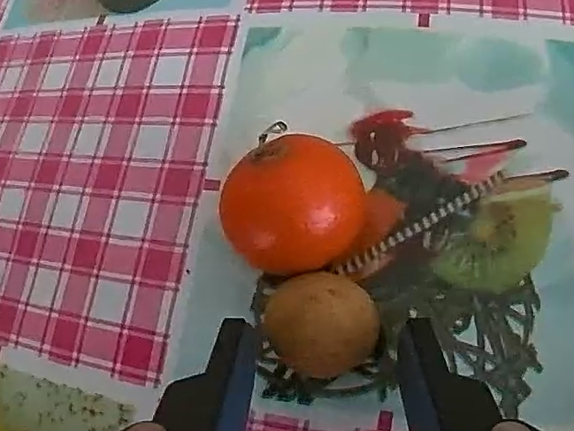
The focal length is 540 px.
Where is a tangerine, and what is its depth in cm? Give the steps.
Pixel: (290, 199)
Endpoints: (242, 256), (345, 153)
Size in pixels = sqrt((345 - 242)**2 + (256 - 153)**2) = 146 px
Actual size ~ 3.5 cm
Depth = focal length * actual size / size in pixels = 540 * 3.5 / 146 = 12.9 cm
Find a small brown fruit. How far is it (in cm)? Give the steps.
Pixel: (320, 319)
Endpoints: (276, 353), (367, 293)
Size in pixels = sqrt((367 - 276)**2 + (353 - 293)**2) = 109 px
Actual size ~ 2.5 cm
Depth = focal length * actual size / size in pixels = 540 * 2.5 / 109 = 12.4 cm
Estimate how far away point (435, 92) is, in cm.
16.0
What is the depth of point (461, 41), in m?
0.164
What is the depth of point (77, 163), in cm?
17.4
